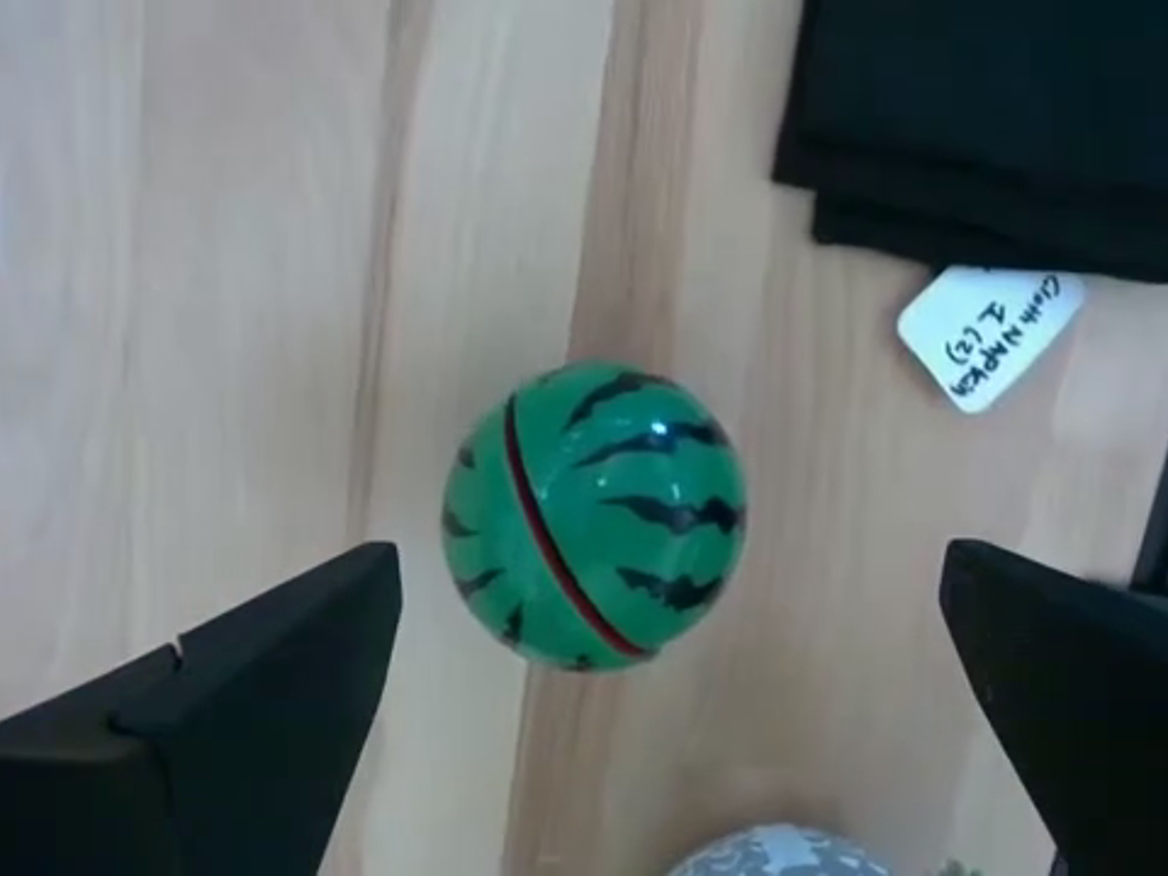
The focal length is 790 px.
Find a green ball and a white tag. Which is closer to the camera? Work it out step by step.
Green ball: at (592, 490), depth ≈ 13.6 cm
White tag: at (986, 315), depth ≈ 20.3 cm
Compare the depths: 13.6 < 20.3
Answer: green ball
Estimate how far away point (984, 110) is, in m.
0.179
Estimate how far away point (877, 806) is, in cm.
23.7
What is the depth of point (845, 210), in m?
0.188
